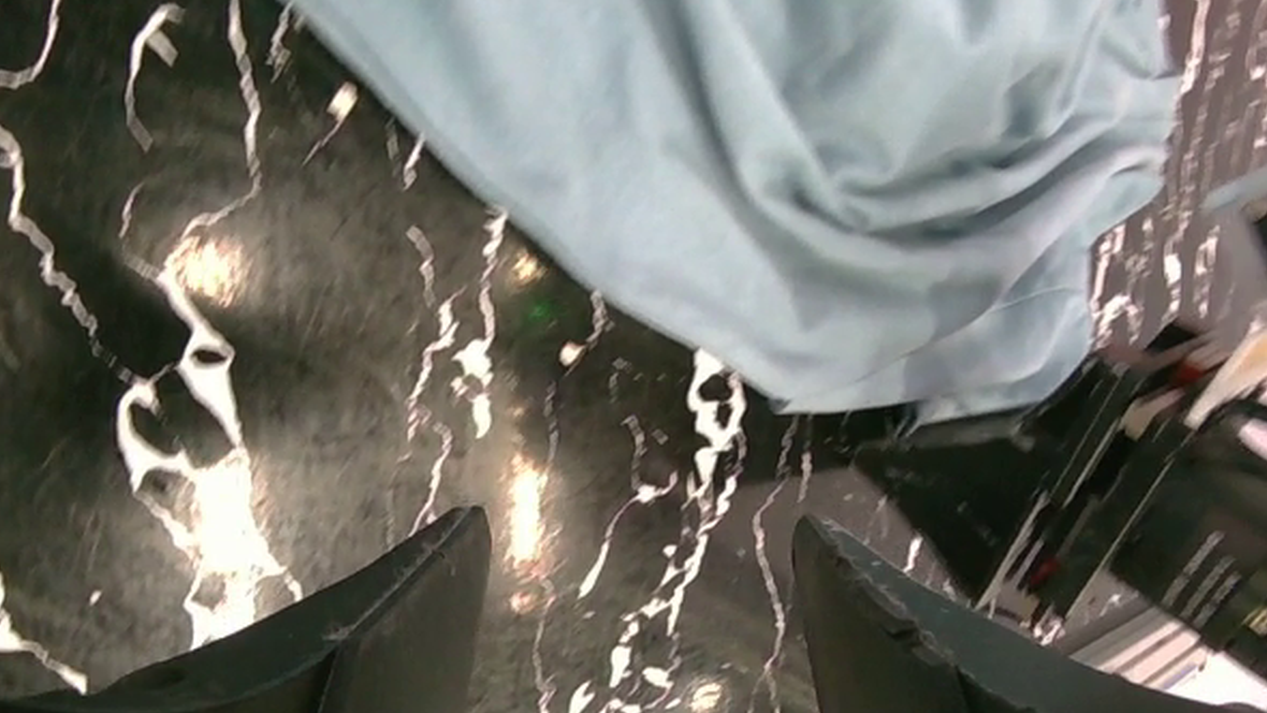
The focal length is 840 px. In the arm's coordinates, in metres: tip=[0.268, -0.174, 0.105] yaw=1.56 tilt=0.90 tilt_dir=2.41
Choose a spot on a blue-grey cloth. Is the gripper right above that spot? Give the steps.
Blue-grey cloth: pixel (836, 138)
Going straight down, the gripper lands at: (411, 431)
Error right in the image ~ 0.162 m
Error up in the image ~ 0.085 m
Image right, in the arm's axes = (cos(yaw), sin(yaw)) = (cos(1.56), sin(1.56)) = (0.011, 1.000)
Image up, in the arm's axes = (-sin(yaw), cos(yaw)) = (-1.000, 0.011)
Move = error right * image right + error up * image up = 0.162 * (0.011, 1.000) + 0.085 * (-1.000, 0.011) = (-0.083, 0.163) m
New position = tip + move = (0.268, -0.174) + (-0.083, 0.163) = (0.185, -0.011) m
Distance to move = sqrt((-0.083)**2 + 0.163**2) = 0.183 m
Lined up (within 0.02 m)? 0.183 >= 0.02, so no
